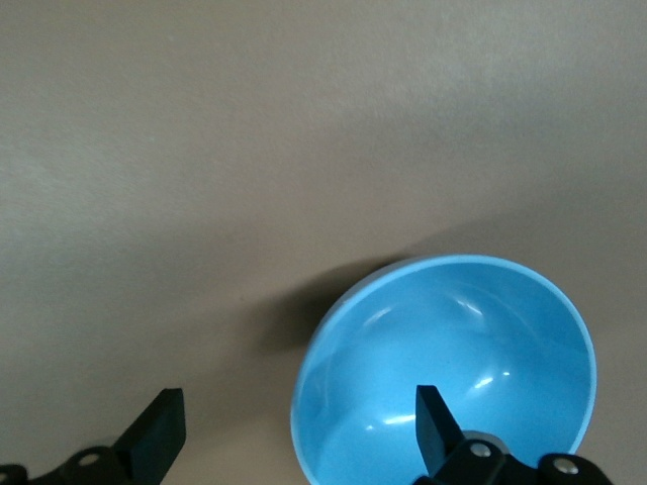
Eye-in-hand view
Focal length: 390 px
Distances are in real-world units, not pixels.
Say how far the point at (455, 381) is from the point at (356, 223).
Approximately 4.0 inches.

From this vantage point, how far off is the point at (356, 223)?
Approximately 7.9 inches.

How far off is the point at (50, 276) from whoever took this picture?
Approximately 7.4 inches.

